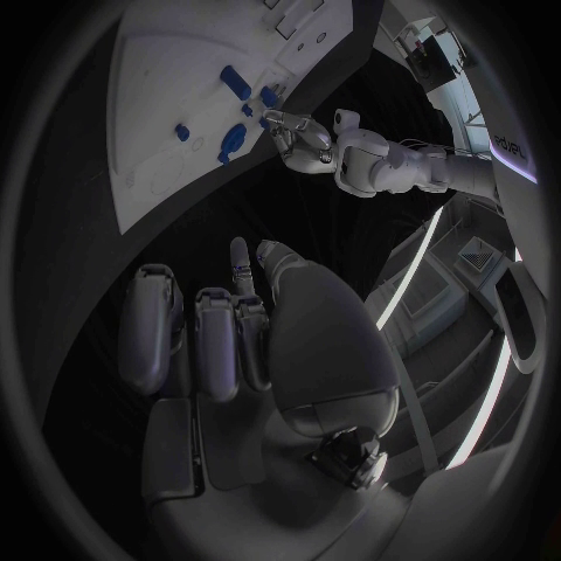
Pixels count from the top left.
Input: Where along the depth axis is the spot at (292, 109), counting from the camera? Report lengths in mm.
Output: 378
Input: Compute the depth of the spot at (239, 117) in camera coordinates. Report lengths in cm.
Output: 22.7
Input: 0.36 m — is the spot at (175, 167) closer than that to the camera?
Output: yes
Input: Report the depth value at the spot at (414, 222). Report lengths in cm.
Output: 105.1
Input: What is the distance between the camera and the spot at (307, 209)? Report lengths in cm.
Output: 79.1
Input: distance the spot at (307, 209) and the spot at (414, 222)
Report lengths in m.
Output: 1.099
